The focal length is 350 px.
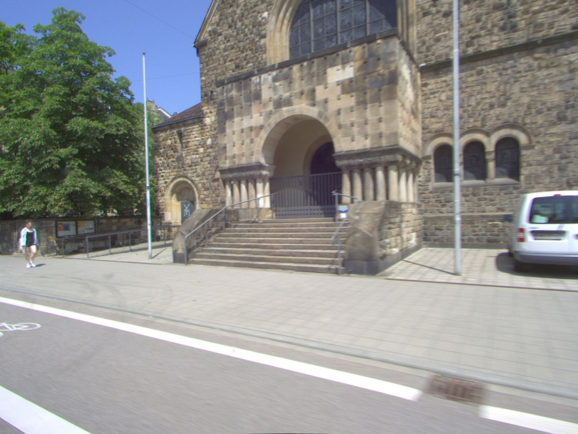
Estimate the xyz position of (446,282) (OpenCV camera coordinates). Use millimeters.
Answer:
(3476, 1395, 7841)

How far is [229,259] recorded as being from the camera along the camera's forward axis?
37.9 ft

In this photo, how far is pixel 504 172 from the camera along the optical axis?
1292 cm

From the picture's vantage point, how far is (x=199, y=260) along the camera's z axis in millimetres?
11812

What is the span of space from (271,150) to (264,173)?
3.17 feet

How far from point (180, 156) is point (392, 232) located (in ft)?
49.7

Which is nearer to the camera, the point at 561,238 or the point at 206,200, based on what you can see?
the point at 561,238

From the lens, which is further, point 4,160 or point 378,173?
point 4,160

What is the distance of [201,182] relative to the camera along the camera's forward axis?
2019 cm

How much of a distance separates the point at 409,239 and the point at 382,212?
10.0 feet

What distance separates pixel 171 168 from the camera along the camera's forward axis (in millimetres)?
21398

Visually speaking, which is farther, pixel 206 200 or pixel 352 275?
pixel 206 200

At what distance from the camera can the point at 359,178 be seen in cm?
1175

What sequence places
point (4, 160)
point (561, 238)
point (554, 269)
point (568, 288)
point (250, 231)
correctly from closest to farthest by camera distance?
point (568, 288), point (561, 238), point (554, 269), point (250, 231), point (4, 160)

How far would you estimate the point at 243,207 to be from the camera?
14.2m

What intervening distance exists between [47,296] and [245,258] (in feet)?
17.2

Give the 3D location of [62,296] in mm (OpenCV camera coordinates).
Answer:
(-4970, 1669, 7709)

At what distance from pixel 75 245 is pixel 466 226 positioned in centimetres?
1774

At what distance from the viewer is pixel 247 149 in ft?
45.6

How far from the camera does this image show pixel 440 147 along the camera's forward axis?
14.0m

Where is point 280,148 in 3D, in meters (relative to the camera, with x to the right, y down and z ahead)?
(-0.38, -3.03, 16.49)

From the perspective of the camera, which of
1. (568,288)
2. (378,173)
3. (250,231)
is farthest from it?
(250,231)

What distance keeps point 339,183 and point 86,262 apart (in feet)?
33.7
